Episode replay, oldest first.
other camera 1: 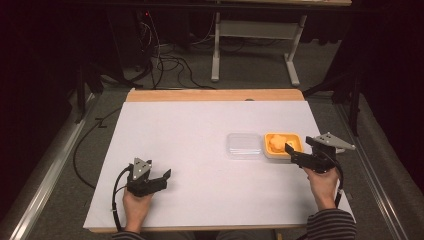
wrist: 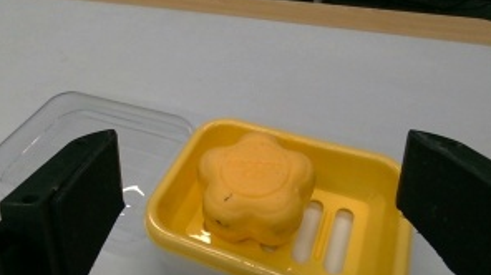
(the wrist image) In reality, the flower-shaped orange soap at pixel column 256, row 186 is 5.8 centimeters wide.
